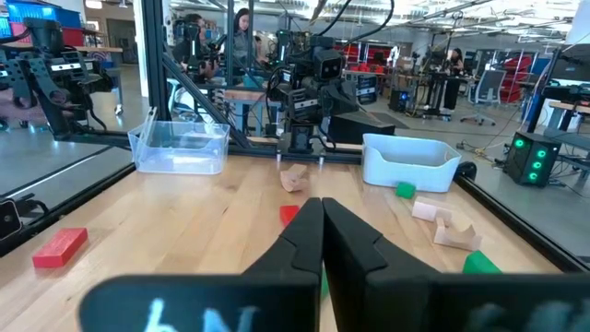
**Question:** Seen from the camera, does reaching the red block seen at (58, 250) from its left put the hand between the green block seen at (477, 263) and the red block seen at (58, 250)?
**Answer:** no

**Question:** If the photo were rotated 180 degrees, would the red block seen at (58, 250) be to the left or right of the green block seen at (477, 263)?
**Answer:** right

